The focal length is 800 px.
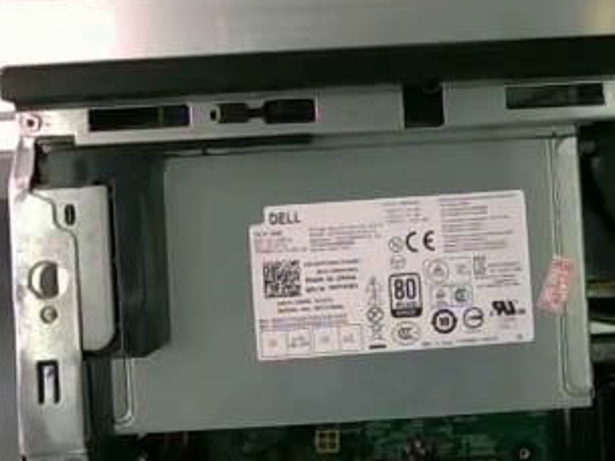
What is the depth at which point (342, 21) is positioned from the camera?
37.8cm

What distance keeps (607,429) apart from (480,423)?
56mm

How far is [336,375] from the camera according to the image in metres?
0.224

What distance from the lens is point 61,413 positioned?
8.40 inches

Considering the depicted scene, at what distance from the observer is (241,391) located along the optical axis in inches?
8.85

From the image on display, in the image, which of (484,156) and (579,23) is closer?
(484,156)

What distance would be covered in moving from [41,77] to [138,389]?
0.088 meters

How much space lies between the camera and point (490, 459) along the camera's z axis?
364 mm

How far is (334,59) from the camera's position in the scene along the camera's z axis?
0.684 ft

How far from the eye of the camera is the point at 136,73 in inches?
8.26

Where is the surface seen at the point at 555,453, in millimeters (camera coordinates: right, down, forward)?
(113, 101, 364)

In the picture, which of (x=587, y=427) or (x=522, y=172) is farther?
(x=587, y=427)

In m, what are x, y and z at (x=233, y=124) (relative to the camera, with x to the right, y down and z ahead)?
(-0.019, -0.028, 0.212)

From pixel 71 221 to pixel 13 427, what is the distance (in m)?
0.209

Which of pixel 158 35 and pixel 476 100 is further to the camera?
pixel 158 35

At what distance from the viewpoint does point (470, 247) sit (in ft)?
0.728

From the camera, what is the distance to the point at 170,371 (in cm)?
22.5

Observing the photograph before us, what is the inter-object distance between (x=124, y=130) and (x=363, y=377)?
9.3 cm

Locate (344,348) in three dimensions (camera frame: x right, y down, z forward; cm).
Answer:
(1.1, 3.3, 22.4)

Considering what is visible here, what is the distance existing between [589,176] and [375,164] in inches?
7.36

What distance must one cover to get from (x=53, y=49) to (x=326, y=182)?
21.6 cm
